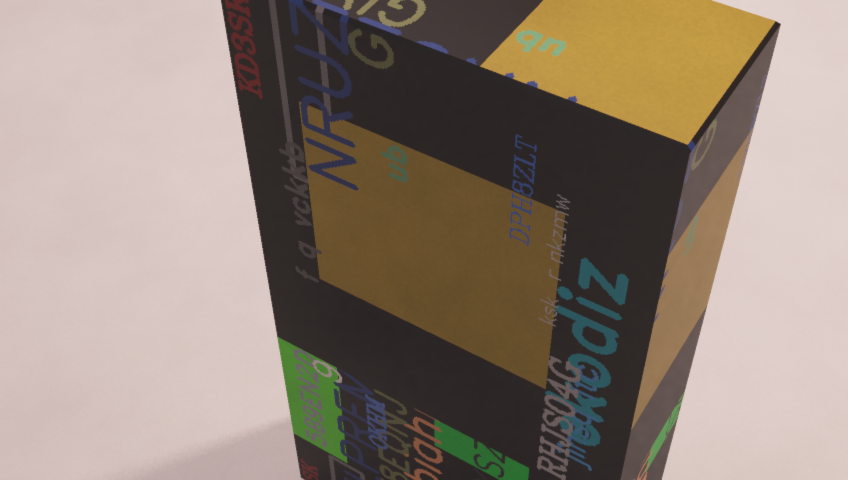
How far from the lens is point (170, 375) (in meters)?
0.35

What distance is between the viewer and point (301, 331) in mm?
269

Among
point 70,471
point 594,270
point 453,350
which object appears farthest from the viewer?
point 70,471

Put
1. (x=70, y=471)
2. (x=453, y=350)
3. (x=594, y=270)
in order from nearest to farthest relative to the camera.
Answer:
(x=594, y=270) < (x=453, y=350) < (x=70, y=471)

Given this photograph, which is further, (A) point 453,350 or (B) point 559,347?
(A) point 453,350

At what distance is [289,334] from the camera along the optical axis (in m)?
0.27

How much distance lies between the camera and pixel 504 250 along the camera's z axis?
0.21 metres

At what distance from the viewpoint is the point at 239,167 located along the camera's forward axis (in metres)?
0.41

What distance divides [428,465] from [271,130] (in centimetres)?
9.8

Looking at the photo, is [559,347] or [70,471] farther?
[70,471]

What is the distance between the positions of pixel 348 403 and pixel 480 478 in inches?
1.48

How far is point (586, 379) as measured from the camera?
21.8cm

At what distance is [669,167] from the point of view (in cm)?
17.2

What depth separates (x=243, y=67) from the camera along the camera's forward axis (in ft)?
0.71

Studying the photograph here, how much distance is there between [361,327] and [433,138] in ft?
0.22

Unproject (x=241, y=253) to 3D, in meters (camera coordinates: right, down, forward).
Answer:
(-0.062, 0.005, 0.385)

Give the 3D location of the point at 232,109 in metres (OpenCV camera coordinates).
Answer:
(-0.074, -0.050, 0.437)

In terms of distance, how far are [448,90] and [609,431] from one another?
0.261 ft

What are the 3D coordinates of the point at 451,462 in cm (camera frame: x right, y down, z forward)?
(0.7, 5.3, 26.9)

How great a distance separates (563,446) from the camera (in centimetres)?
23.8

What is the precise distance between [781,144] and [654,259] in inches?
10.01

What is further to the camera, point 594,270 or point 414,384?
point 414,384

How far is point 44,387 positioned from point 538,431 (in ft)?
0.58
